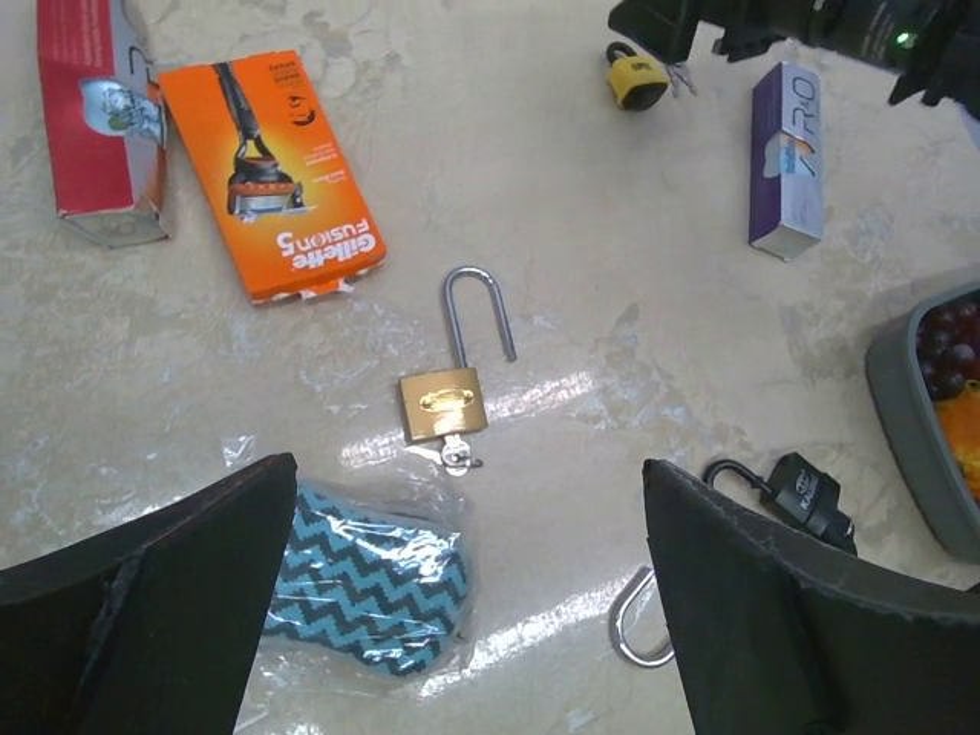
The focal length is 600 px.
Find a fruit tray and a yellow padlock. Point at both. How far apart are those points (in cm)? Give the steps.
Fruit tray: pixel (924, 366), depth ≈ 52.0 cm
Yellow padlock: pixel (637, 77), depth ≈ 52.9 cm
Gap across the image ≈ 36.0 cm
Depth gap = 52.9 − 52.0 = 0.9 cm
Straight-line distance = √(gap across the image² + depth gap²) = √(36.0² + 0.9²) = 36.0 cm
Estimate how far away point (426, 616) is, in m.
0.341
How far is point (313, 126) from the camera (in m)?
0.433
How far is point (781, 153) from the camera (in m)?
0.542
